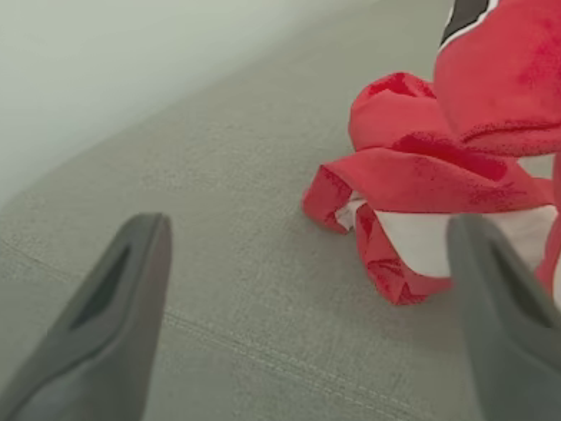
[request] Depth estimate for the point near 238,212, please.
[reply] 0.495 m.
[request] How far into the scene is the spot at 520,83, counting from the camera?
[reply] 0.193 m.
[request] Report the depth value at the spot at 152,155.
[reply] 0.568 m.
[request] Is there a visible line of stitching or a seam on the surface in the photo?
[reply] Yes, there is.
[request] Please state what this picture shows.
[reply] The picture shows crumpled red fabric with white and black sections on a grey, textured surface, viewed between two gripper fingers.
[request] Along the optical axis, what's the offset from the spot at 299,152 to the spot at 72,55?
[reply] 0.129 m.
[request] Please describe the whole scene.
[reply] A grey, fabric-like surface with a seam running across its lower part fills most of the view, and a pale, plain area appears at the upper left. Crumpled red cloth with white and black sections lies toward the right side. Two blurry grey gripper fingers extend into view from the lower left and lower right.
